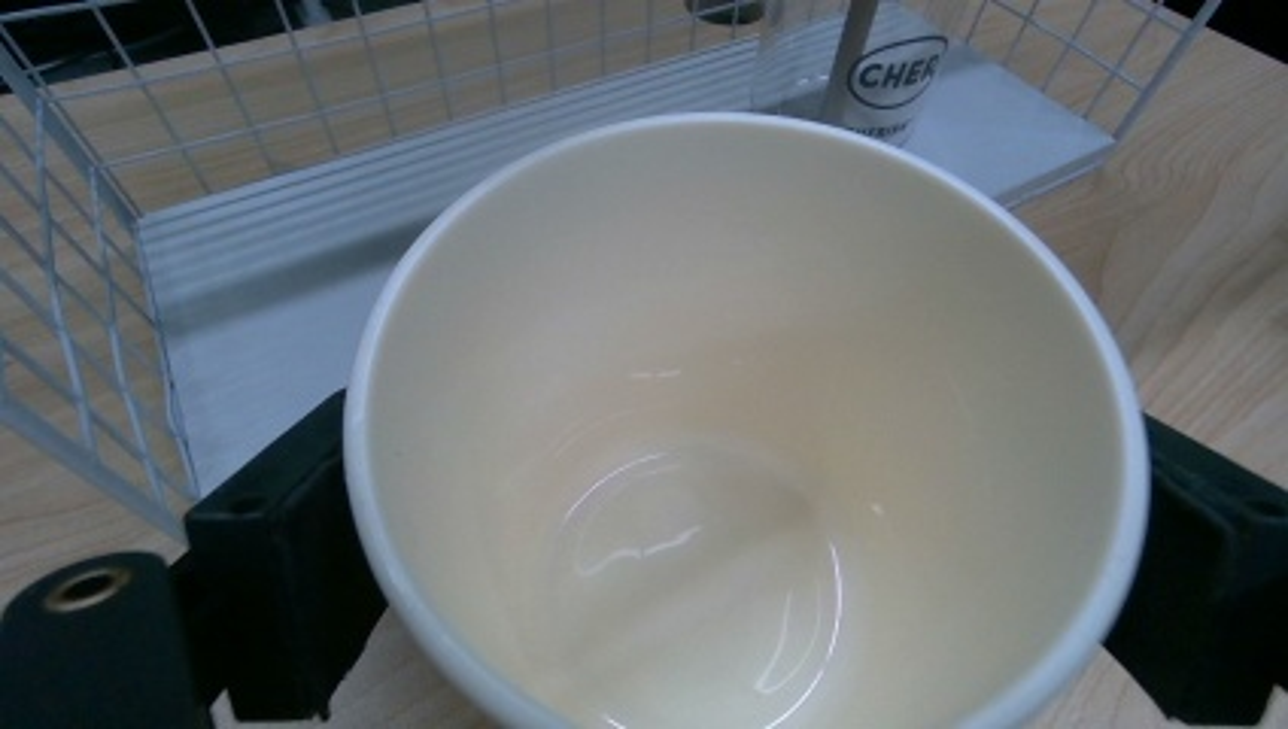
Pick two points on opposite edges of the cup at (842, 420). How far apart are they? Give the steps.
True span ≈ 8.2 cm
Opposite edges: (347, 420), (1140, 420)
Apparent span = 1140 - 347 = 793 px
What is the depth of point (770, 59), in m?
0.257
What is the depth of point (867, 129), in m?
0.253
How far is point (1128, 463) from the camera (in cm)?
6.6
